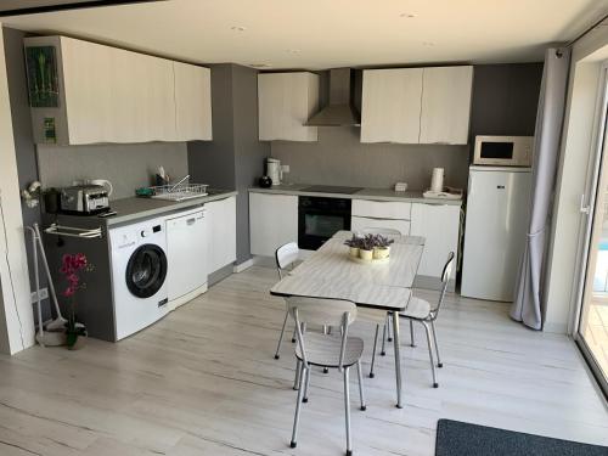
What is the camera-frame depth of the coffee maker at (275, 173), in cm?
562.9
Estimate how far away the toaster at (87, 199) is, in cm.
344.9
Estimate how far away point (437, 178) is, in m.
4.844
